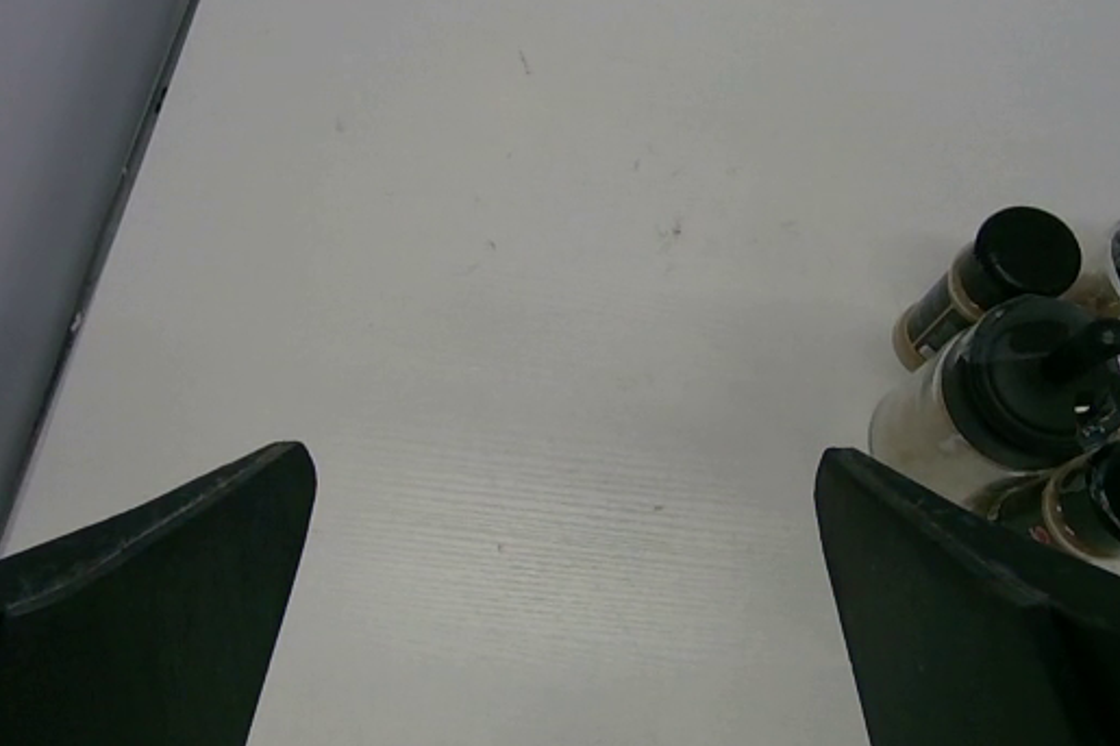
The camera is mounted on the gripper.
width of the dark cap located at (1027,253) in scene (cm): 4
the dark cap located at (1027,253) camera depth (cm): 33
